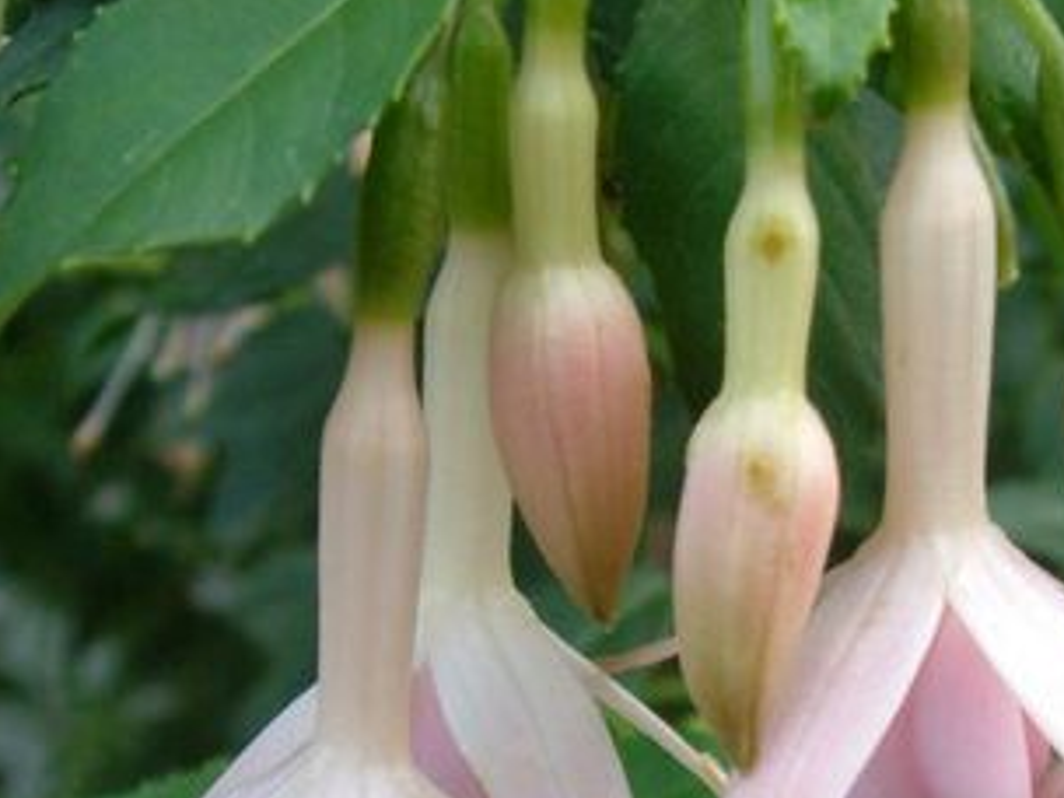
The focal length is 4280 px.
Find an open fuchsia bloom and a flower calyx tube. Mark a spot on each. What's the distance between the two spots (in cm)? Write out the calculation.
Open fuchsia bloom: at (946, 687), depth ≈ 23.1 cm
Flower calyx tube: at (761, 432), depth ≈ 22.7 cm
Offset in the image plane ≈ 1.7 cm
Depth offset = 23.1 − 22.7 = 0.4 cm
Straight-line distance = √(offset in the image plane² + depth offset²) = √(1.7² + 0.4²) = 1.7 cm
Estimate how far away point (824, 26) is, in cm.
22.7
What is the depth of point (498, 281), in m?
0.244
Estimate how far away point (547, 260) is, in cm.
23.7
